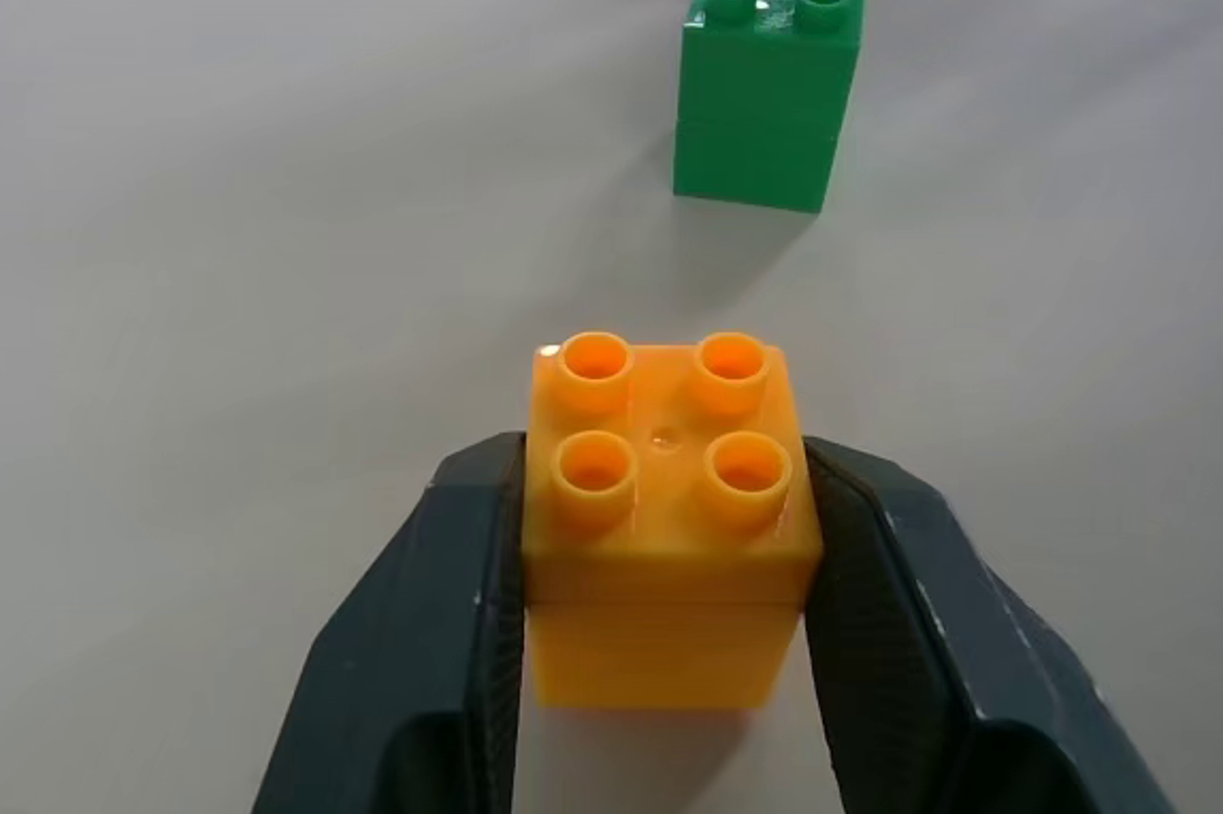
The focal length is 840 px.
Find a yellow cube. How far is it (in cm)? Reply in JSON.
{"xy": [665, 529], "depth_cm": 8.5}
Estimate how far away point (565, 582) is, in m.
0.087
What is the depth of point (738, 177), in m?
0.170
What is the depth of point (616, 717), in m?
0.100
